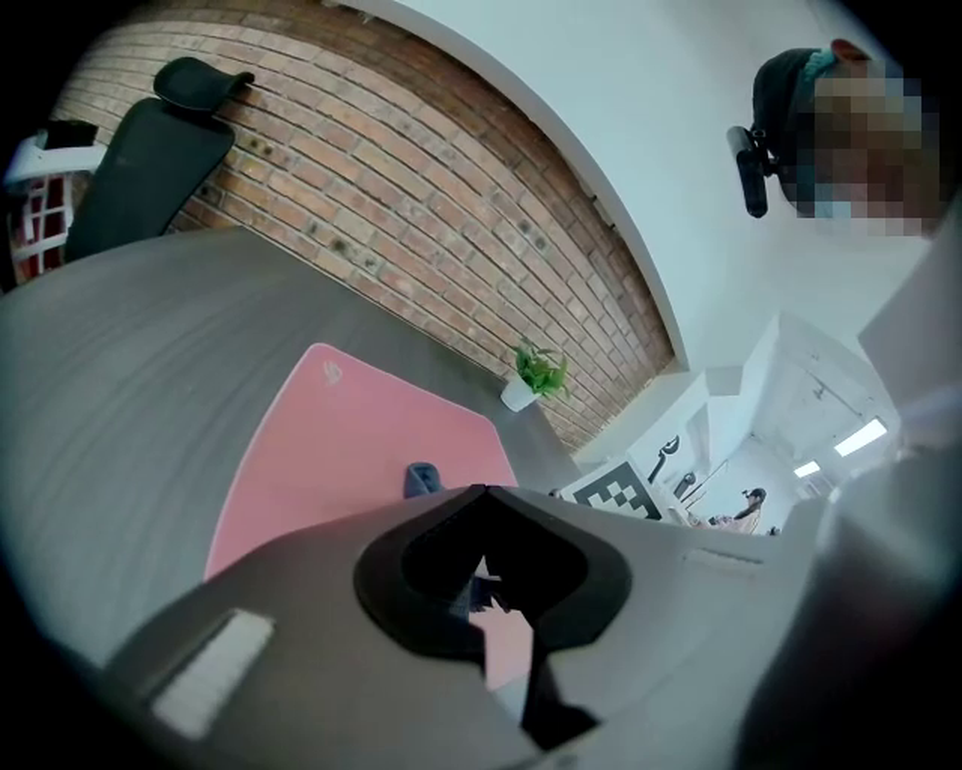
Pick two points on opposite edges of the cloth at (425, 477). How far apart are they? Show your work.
True size ≈ 4.5 cm
Opposite edges: (403, 482), (440, 474)
Size in the image = √((440 - 403)² + (482 - 474)²) = 38 px
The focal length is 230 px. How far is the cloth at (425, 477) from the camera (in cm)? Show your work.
Depth = focal length × true size / size in the image = 230 × 4.5 / 38 = 27.2 cm
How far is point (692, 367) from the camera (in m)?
0.99
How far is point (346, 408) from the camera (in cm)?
27.7
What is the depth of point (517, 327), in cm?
76.9
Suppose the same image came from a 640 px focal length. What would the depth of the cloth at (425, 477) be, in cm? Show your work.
Depth = focal length × true size / size in the image = 640 × 4.5 / 38 = 75.8 cm
